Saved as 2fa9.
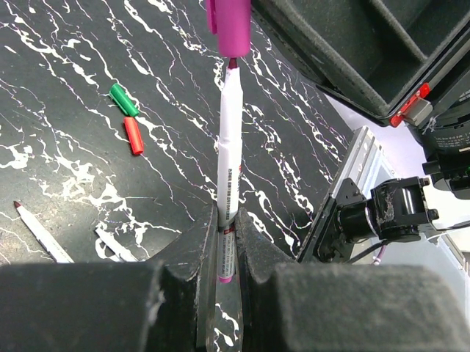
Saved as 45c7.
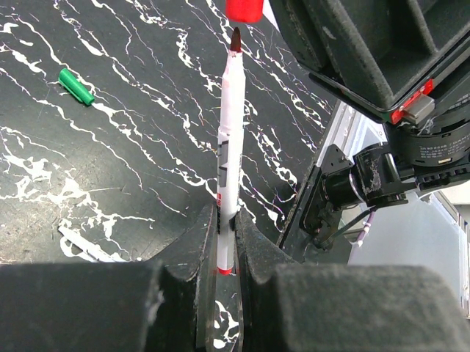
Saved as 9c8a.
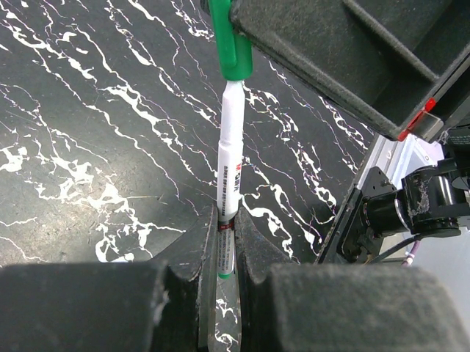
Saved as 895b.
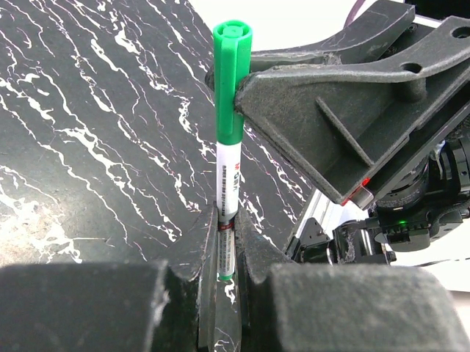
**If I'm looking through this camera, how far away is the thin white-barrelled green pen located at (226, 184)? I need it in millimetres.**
Roughly 123 millimeters.

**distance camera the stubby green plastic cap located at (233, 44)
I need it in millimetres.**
Depth: 87 millimeters.

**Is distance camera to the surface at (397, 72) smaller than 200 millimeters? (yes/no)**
Yes

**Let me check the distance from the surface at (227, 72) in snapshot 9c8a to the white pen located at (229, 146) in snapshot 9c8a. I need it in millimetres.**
Just about 30 millimeters.

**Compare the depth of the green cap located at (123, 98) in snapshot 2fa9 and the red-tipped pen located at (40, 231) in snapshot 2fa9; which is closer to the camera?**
The red-tipped pen, it seems.

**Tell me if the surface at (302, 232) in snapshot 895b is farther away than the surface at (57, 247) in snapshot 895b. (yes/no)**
Yes

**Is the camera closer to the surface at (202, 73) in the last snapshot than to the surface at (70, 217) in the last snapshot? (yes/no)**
No

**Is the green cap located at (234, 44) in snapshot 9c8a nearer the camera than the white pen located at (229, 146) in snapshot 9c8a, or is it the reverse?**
The green cap is nearer the lens.

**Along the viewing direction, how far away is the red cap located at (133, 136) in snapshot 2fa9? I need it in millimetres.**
320 millimeters or so.

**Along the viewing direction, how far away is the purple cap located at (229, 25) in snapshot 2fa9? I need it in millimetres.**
Estimated at 89 millimeters.

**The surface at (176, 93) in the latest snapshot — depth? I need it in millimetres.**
461 millimeters, roughly.

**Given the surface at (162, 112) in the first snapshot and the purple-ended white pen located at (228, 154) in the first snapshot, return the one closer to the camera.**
Should be the purple-ended white pen located at (228, 154) in the first snapshot.

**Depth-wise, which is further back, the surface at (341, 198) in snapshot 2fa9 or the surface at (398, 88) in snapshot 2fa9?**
The more distant is the surface at (341, 198) in snapshot 2fa9.

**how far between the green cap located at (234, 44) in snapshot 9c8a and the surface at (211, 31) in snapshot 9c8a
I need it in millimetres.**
378 millimeters

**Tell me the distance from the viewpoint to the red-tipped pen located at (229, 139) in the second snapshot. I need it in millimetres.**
It's 110 millimeters away.

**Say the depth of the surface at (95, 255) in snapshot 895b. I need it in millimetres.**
Estimated at 289 millimeters.

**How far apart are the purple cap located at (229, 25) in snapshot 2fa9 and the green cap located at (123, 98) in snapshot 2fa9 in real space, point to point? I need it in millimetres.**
roughly 270 millimeters

